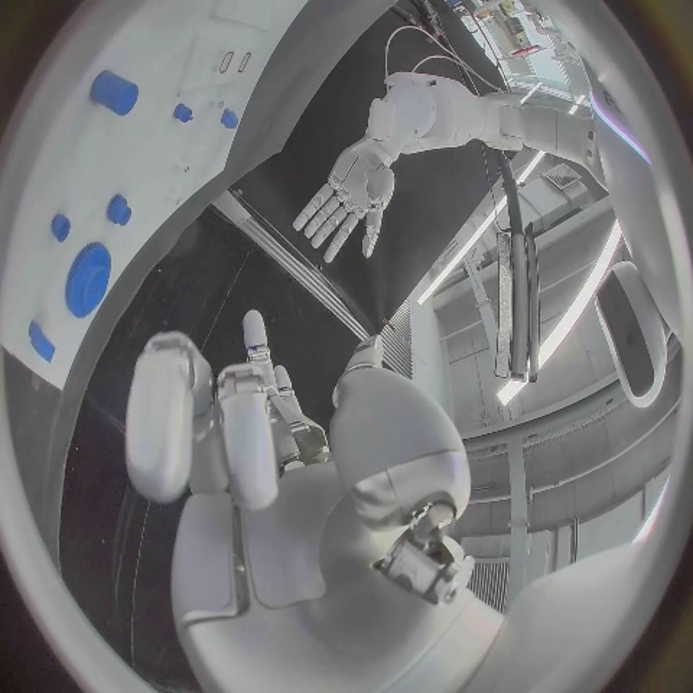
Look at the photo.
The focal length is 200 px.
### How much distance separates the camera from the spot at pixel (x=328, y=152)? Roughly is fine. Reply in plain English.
The distance between the lens and the spot at pixel (x=328, y=152) is 0.7 m.

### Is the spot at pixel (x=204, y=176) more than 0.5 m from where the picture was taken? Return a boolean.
false

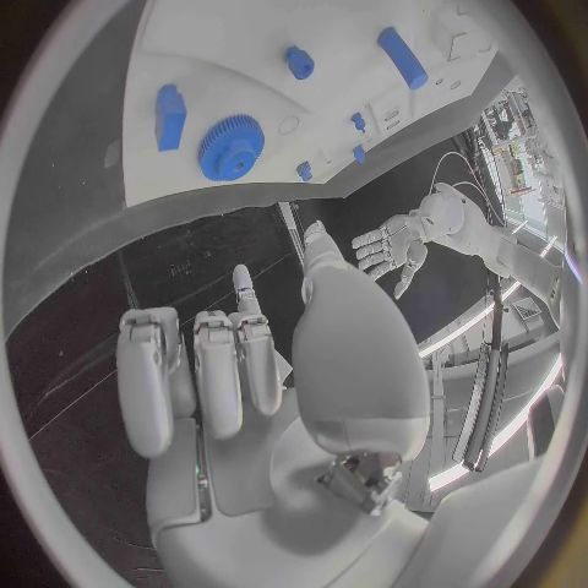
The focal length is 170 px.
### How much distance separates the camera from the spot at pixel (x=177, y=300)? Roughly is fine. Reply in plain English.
The distance between the lens and the spot at pixel (x=177, y=300) is 0.6 m.

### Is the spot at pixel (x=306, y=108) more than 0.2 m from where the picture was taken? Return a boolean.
false

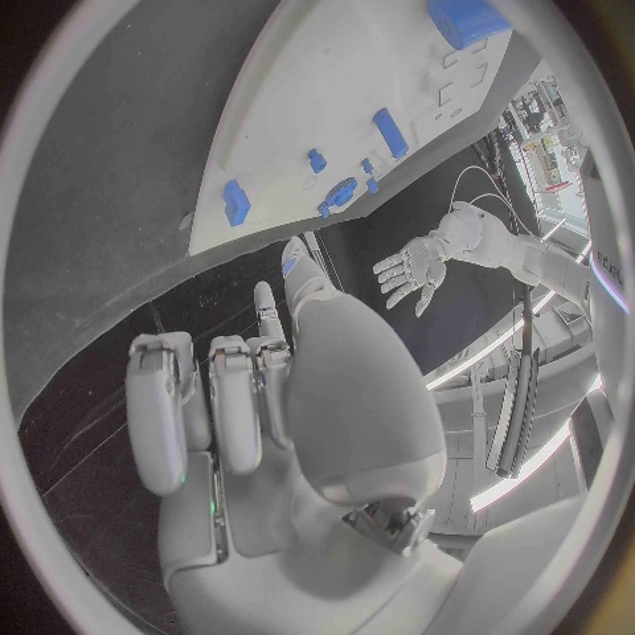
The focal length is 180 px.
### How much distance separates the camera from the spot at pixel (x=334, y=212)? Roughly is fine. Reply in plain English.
The distance between the lens and the spot at pixel (x=334, y=212) is 0.4 m.

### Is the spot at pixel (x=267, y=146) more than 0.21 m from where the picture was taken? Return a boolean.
false

